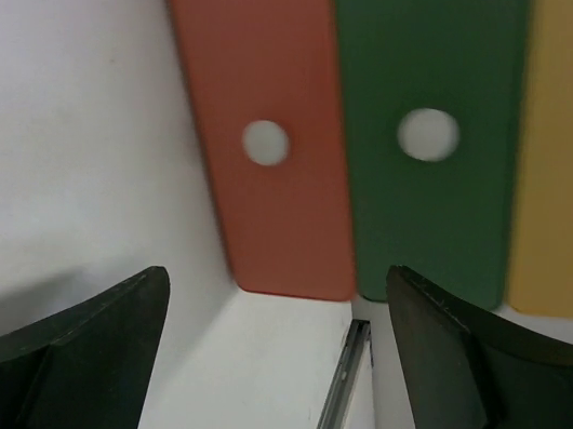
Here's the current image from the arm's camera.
Q1. What's nearer the camera in this picture, the point at (440,110) or the point at (245,208)?
A1. the point at (440,110)

Q2. Judging from the image, how far is the point at (440,110) from the point at (168,63)?
A2. About 12.5 cm apart.

Q3. Say whether the point at (301,312) sits closer to the lens than the point at (232,391) does. Return a boolean.
A3. false

Q4. What is the depth value of the point at (31,225)?
A4. 13.3 cm.

Q5. Is the point at (363,212) nearer than 10 cm to the camera or not? Return a boolean.
A5. false

Q6. If I'm looking through this camera, how far away is the point at (168,63)?
A6. Roughly 20.0 cm from the viewpoint.

Q7. what's the real distance the point at (245,208) to the point at (301,312)
A7. Close to 18.5 cm.

